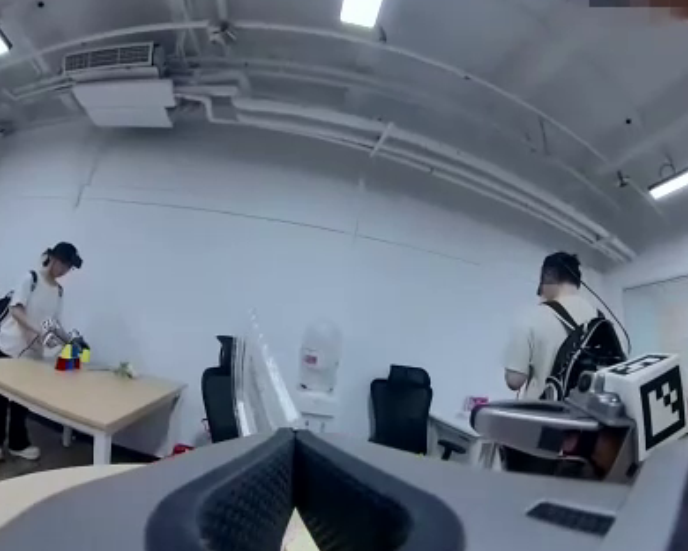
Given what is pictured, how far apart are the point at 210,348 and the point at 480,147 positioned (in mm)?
3120

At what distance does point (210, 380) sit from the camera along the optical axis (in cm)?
93.1

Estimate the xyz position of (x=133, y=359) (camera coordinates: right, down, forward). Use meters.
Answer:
(-1.553, 0.609, 1.526)

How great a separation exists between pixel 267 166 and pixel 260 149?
0.212 m

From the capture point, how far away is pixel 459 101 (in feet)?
7.348

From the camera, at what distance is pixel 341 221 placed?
2.238 meters

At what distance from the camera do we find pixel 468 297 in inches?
94.76

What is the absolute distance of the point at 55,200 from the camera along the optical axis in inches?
62.57

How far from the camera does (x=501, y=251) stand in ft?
8.734

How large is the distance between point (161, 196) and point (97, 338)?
129.5cm

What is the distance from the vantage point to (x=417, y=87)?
2.121m

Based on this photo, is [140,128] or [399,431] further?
[140,128]

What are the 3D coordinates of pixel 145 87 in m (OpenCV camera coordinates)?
(-1.405, -1.503, 1.474)

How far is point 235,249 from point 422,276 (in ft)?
5.127

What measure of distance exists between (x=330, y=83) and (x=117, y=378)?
8.600 feet

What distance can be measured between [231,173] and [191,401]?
73.90 inches

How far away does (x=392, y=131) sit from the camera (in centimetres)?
187.9

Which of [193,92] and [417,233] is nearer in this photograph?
[193,92]

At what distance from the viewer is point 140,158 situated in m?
1.929

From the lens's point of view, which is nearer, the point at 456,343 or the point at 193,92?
the point at 193,92

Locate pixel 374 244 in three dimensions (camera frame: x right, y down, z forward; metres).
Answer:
(0.259, -0.258, 2.264)
